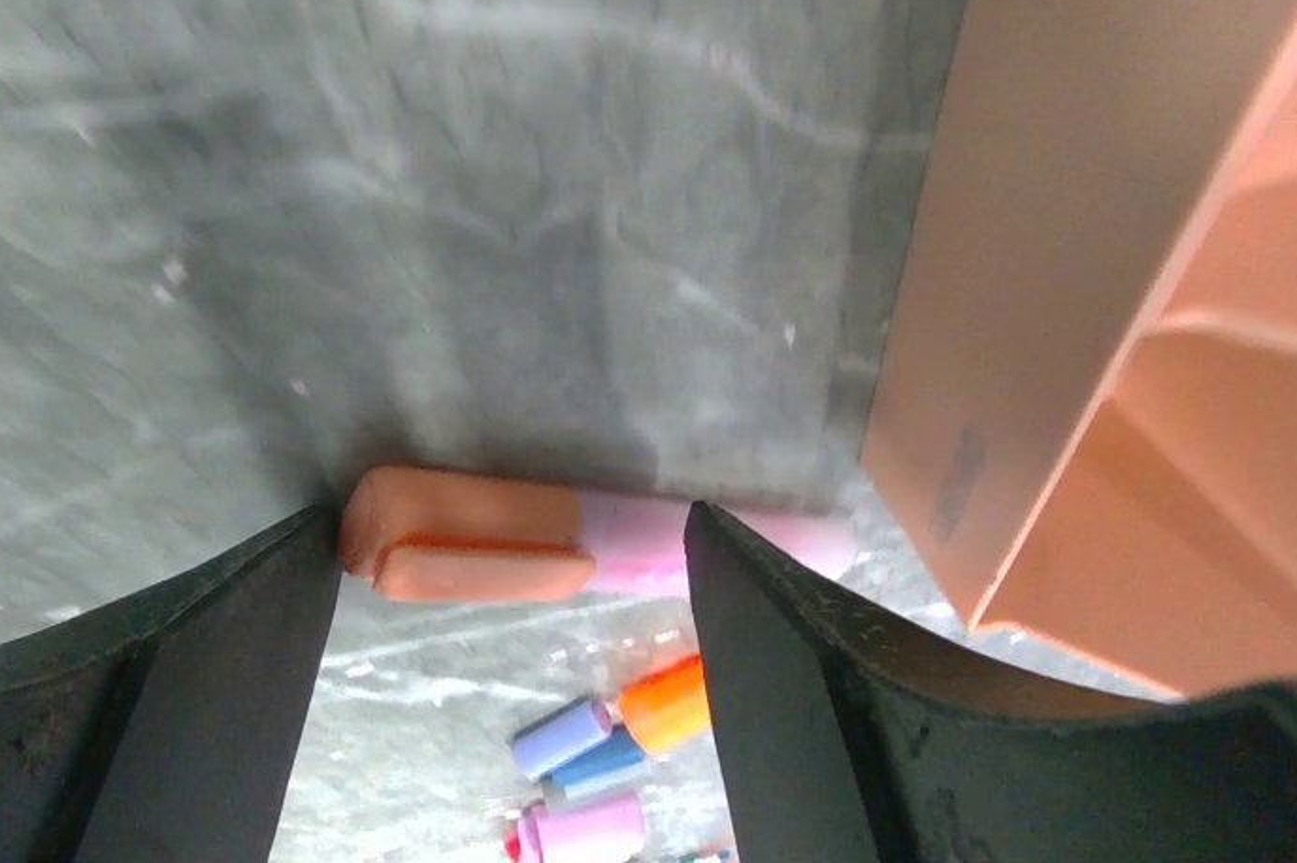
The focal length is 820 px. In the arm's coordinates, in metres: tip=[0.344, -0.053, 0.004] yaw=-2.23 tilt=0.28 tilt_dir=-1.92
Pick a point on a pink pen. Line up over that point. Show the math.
Pink pen: at (455, 537)
Where the gripper would land: (505, 511)
Error right in the image ≈ -0.010 m
Error up in the image ≈ 0.003 m
Image right, in the arm's axes = (cos(yaw), sin(yaw)) = (cos(-2.23), sin(-2.23)) = (-0.612, -0.790)
Image up, in the arm's axes = (-sin(yaw), cos(yaw)) = (0.790, -0.612)
Move = error right × image right + error up × image up = -0.010 × (-0.612, -0.790) + 0.003 × (0.790, -0.612) = (0.008, 0.006) m
Target = tip + move = (0.344, -0.053) + (0.008, 0.006) = (0.352, -0.047) m
Length of the move = √(0.008² + 0.006²) = 0.010 m
Already lined up (within 0.02 m)? 0.010 < 0.02, so yes
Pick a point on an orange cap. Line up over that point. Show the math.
Orange cap: at (666, 713)
Where the gripper would land: (505, 511)
Error right in the image ≈ 0.045 m
Error up in the image ≈ -0.111 m
Image right, in the arm's axes = (cos(yaw), sin(yaw)) = (cos(-2.23), sin(-2.23)) = (-0.612, -0.790)
Image up, in the arm's axes = (-sin(yaw), cos(yaw)) = (0.790, -0.612)
Move = error right × image right + error up × image up = 0.045 × (-0.612, -0.790) + (-0.111) × (0.790, -0.612) = (-0.115, 0.032) m
Target = tip + move = (0.344, -0.053) + (-0.115, 0.032) = (0.229, -0.021) m
Length of the move = √((-0.115)² + 0.032²) = 0.119 m
Already lined up (within 0.02 m)? 0.119 ≥ 0.02, so no
